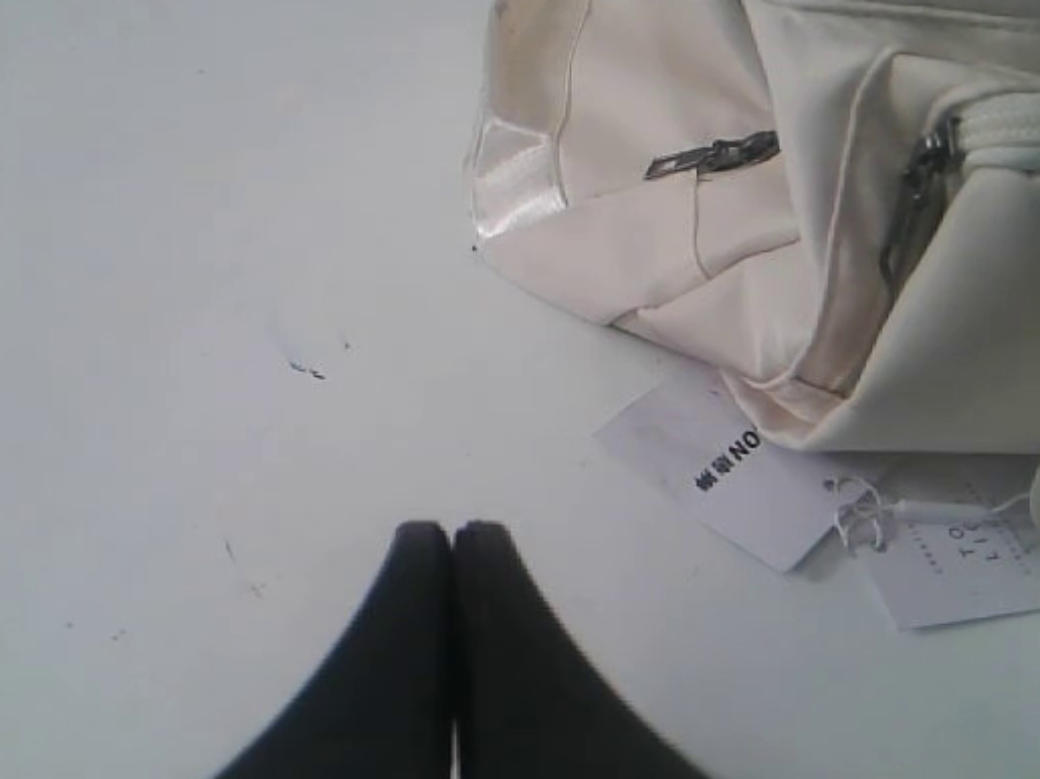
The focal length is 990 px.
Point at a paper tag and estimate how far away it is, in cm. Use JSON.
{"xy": [685, 436], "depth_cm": 29.4}
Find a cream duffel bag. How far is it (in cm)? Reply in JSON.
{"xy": [697, 101], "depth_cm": 31.8}
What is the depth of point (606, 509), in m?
0.28
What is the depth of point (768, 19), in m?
0.20
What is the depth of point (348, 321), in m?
0.34
